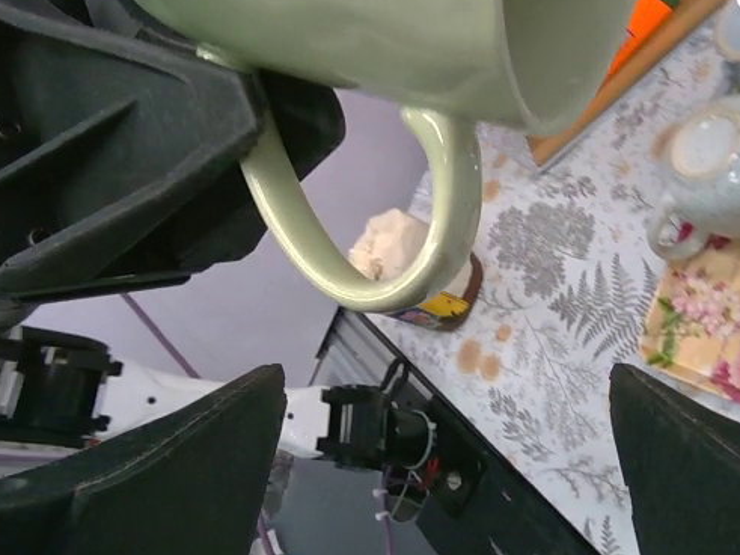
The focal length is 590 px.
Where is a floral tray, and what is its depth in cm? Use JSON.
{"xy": [694, 337], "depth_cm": 46.5}
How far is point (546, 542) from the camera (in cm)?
52.2
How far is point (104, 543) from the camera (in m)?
0.07
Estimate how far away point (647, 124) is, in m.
0.56
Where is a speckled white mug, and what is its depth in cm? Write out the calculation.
Position in the image: (733, 184)
Opposite edges: (704, 105), (739, 238)
Size in the image = sqrt((739 - 704)^2 + (238 - 105)^2) = 138 px
True size: about 9.6 cm
Depth = focal length * true size / size in the image = 590 * 9.6 / 138 = 41.0 cm
